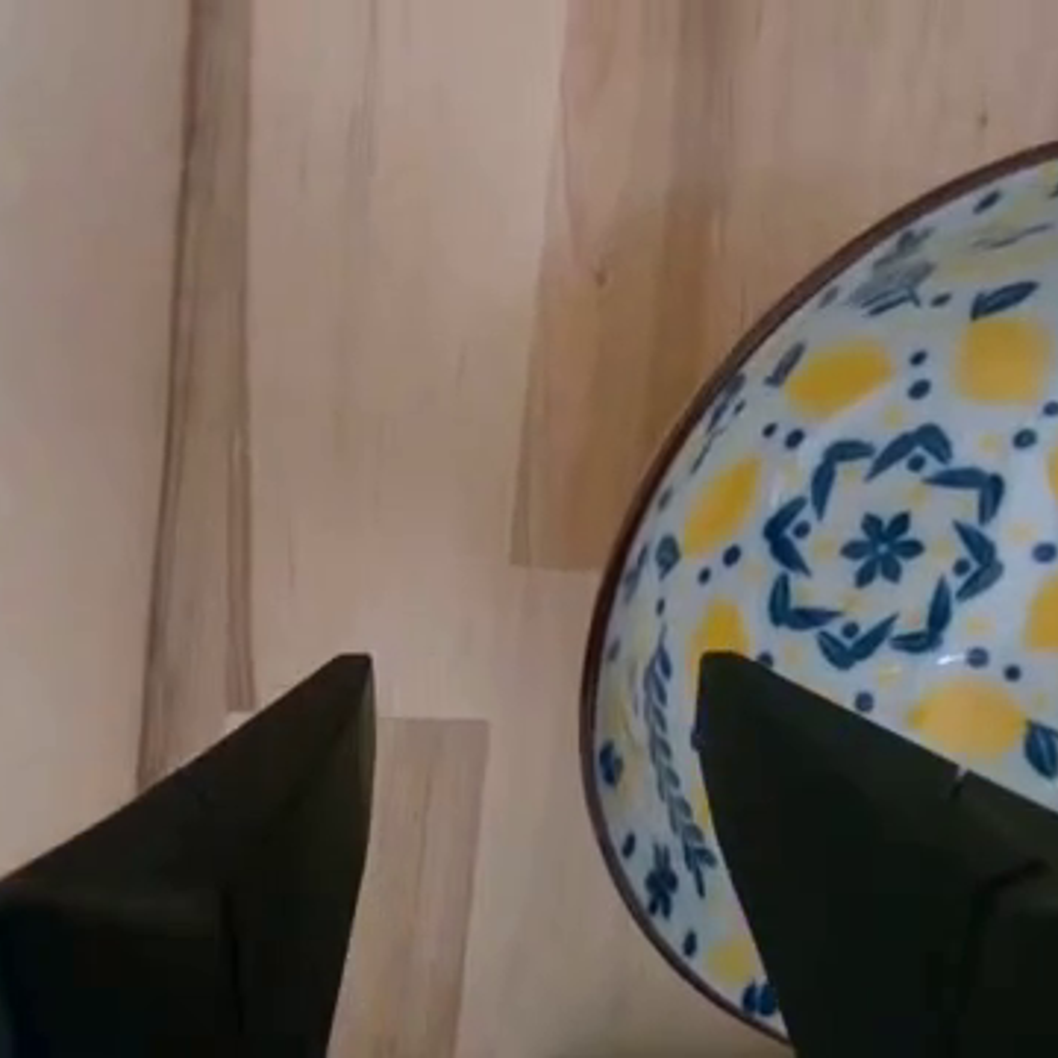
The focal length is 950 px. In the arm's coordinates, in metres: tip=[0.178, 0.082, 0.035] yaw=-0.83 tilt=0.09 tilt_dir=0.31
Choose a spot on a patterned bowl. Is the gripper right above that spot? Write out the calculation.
Patterned bowl: pixel (1041, 627)
Where the gripper would land: (507, 568)
Gap right in the image ~ 0.077 m
Gap up in the image ~ -0.002 m
Image right, in the arm's axes = (cos(yaw), sin(yaw)) = (cos(-0.83), sin(-0.83)) = (0.675, -0.738)
Image up, in the arm's axes = (-sin(yaw), cos(yaw)) = (0.738, 0.675)
Move = gap right * image right + gap up * image up = 0.077 * (0.675, -0.738) + (-0.002) * (0.738, 0.675) = (0.050, -0.058) m
Goal = tip + move = (0.178, 0.082) + (0.050, -0.058) = (0.228, 0.024) m
Distance to move = sqrt(0.050**2 + (-0.058)**2) = 0.077 m
Lined up (within 0.02 m)? 0.077 >= 0.02, so no
